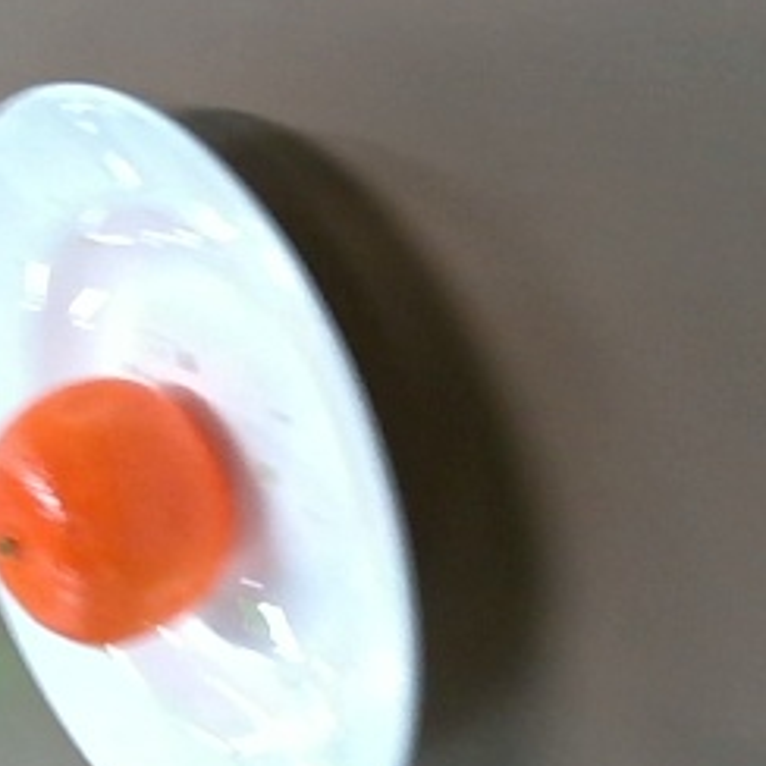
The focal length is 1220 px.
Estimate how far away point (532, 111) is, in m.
0.228
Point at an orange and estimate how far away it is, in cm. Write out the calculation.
Pixel: (108, 516)
Opposite edges: (109, 378), (109, 641)
Size in the image = 641 - 378 = 263 px
Physical size ≈ 6.9 cm
Distance = focal length × physical size / size in the image = 1220 × 6.9 / 263 = 32.0 cm
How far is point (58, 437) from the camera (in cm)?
31.0
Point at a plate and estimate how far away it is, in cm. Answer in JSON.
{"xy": [102, 243], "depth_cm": 33.4}
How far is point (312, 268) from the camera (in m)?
0.290
